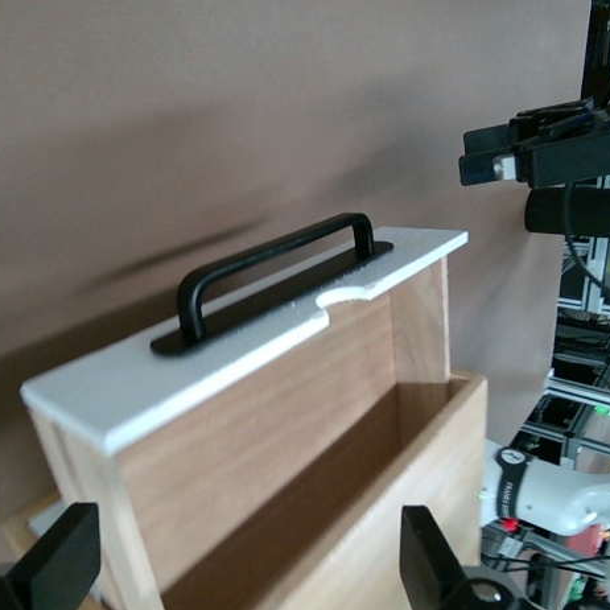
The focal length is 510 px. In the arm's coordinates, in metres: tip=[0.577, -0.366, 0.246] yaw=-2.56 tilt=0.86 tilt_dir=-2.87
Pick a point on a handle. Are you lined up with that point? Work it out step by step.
Handle: at (196, 283)
Going straight down, the gripper lands at: (119, 433)
Error right in the picture ~ 0.065 m
Error up in the picture ~ 0.048 m
Picture right, in the arm's axes = (cos(yaw), sin(yaw)) = (cos(-2.56), sin(-2.56)) = (-0.836, -0.549)
Picture up, in the arm's axes = (-sin(yaw), cos(yaw)) = (0.549, -0.836)
Move = error right * picture right + error up * picture up = 0.065 * (-0.836, -0.549) + 0.048 * (0.549, -0.836) = (-0.028, -0.076) m
Target = tip + move = (0.577, -0.366) + (-0.028, -0.076) = (0.549, -0.442) m
Length of the move = sqrt((-0.028)**2 + (-0.076)**2) = 0.081 m
Lined up (within 0.02 m)? 0.081 >= 0.02, so no
